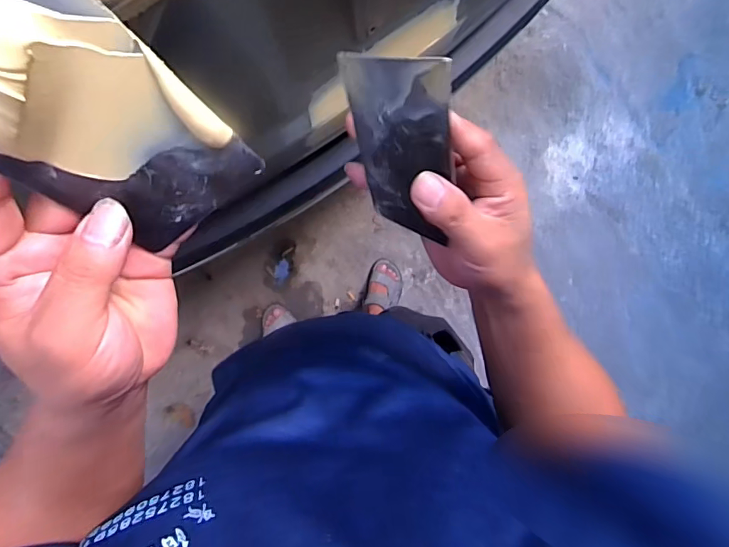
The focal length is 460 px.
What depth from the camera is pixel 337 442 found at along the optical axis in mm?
304

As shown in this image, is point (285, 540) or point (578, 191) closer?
point (285, 540)

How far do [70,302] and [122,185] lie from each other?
5.3 cm

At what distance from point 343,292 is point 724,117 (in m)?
1.416

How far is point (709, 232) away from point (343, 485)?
1.660m

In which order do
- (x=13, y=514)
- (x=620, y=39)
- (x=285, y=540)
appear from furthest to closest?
(x=620, y=39)
(x=13, y=514)
(x=285, y=540)

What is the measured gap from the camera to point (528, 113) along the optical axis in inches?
58.49

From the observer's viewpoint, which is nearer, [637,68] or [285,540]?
[285,540]

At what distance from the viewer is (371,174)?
31.3 cm

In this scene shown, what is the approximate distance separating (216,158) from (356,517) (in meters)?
0.194

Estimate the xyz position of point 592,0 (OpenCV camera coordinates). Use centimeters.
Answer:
(75.3, -90.1, 151.8)

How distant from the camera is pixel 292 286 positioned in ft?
4.521

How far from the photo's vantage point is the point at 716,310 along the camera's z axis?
1402mm

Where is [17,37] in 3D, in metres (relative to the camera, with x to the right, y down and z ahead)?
(-0.105, -0.071, 0.139)

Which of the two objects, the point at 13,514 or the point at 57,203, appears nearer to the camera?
the point at 57,203

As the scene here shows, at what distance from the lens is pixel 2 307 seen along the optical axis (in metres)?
0.190

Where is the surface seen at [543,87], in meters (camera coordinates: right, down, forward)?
(0.580, -0.602, 1.488)

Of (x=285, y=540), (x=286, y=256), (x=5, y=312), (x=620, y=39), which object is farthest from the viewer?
(x=620, y=39)

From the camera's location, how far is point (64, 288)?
18.6 centimetres

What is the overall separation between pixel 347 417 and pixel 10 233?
0.740 feet

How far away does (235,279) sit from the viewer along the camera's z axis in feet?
4.589

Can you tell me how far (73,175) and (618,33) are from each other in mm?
1813

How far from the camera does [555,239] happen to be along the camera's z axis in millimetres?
1431
